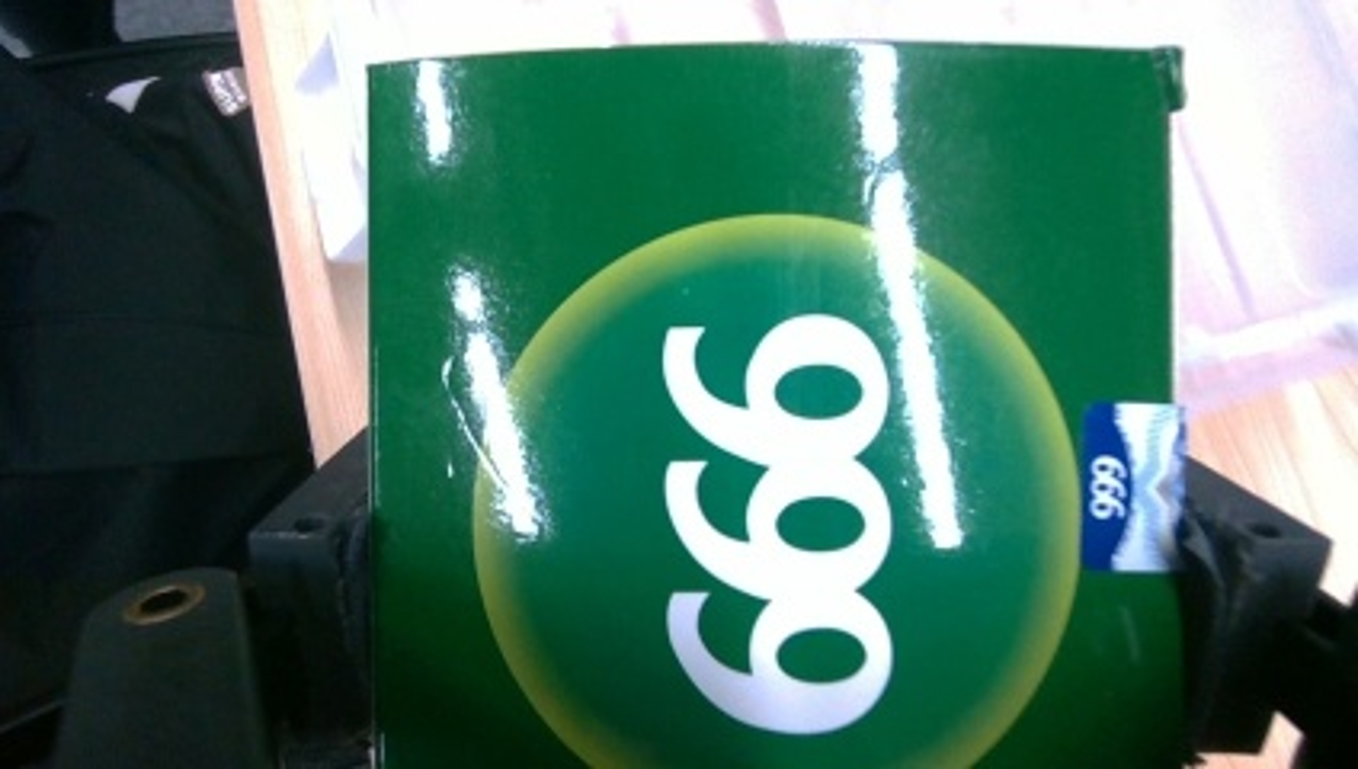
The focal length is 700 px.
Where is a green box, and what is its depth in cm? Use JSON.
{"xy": [770, 270], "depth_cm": 6.5}
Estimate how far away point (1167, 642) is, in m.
0.068
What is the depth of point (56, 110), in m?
0.292
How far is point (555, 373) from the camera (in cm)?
6.6
